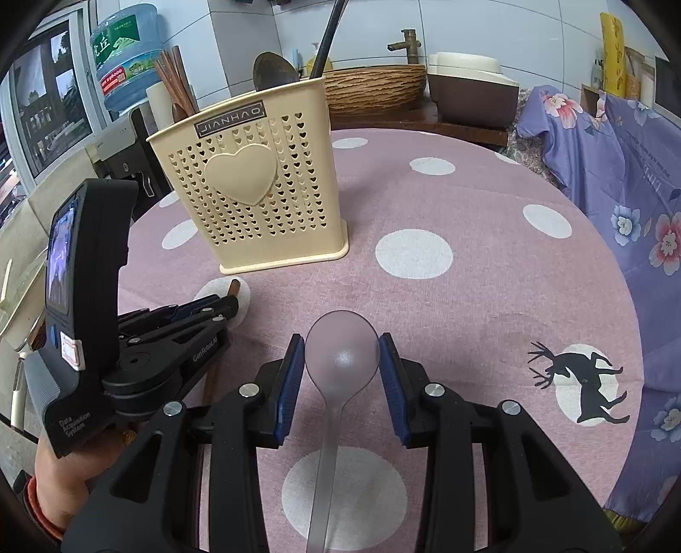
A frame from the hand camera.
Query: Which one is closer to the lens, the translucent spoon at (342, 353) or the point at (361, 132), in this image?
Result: the translucent spoon at (342, 353)
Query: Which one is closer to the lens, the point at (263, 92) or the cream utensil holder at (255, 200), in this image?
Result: the point at (263, 92)
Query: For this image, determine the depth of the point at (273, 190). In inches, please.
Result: around 7.3 in
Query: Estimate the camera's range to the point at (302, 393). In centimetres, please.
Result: around 15.5 cm
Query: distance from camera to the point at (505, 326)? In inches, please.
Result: around 6.4 in
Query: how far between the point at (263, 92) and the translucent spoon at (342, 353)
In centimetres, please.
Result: around 15.5 cm
